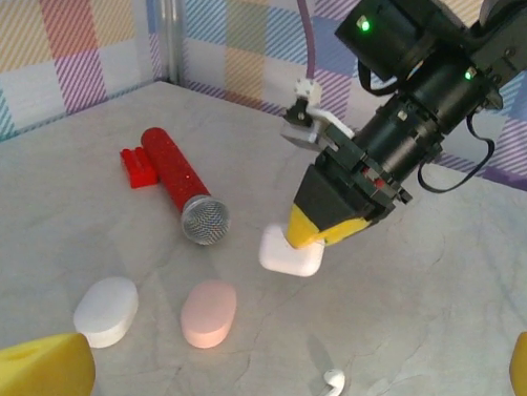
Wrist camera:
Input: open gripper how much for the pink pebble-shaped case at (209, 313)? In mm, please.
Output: About 43 millimeters across.
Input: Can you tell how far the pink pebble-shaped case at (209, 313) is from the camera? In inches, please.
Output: It's roughly 13.2 inches from the lens.
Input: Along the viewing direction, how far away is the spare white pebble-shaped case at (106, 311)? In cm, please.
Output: It's 32.5 centimeters away.
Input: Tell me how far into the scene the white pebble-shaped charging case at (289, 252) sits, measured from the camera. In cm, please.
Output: 36.8 centimeters, roughly.
